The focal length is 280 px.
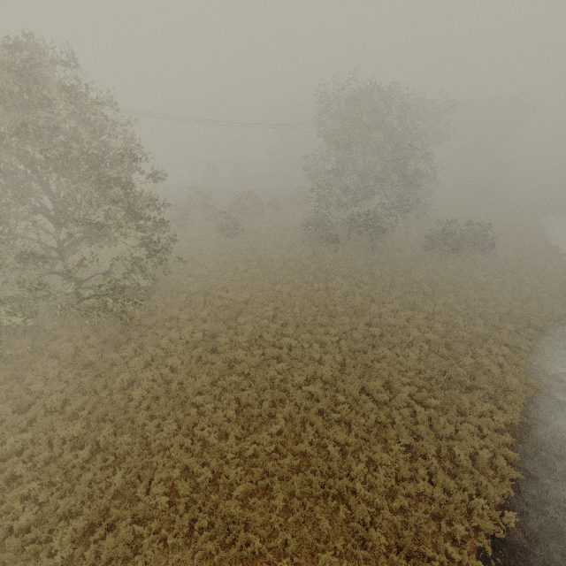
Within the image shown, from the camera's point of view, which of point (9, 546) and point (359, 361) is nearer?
point (9, 546)

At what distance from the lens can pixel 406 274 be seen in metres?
24.9

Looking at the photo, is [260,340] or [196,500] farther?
[260,340]

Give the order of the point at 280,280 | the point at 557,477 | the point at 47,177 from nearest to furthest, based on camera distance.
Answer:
the point at 557,477, the point at 47,177, the point at 280,280

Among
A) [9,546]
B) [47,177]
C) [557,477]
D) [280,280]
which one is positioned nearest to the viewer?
[9,546]

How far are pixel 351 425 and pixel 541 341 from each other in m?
15.1

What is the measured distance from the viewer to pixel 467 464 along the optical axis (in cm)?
1102

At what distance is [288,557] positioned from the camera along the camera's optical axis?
28.4ft

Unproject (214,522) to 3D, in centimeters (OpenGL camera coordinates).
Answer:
(-222, -774, -916)

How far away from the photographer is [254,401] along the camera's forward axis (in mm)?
13086

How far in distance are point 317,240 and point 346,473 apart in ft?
77.5

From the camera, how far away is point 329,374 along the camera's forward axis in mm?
14625

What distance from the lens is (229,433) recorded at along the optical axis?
11820 mm

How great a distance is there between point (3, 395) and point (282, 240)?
924 inches

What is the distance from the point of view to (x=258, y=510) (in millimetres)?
9609

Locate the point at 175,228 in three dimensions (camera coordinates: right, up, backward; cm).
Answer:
(-1214, 615, -3198)

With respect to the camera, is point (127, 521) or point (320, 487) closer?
point (127, 521)

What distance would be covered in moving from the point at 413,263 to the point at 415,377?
14.8 metres

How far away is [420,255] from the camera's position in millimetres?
29125
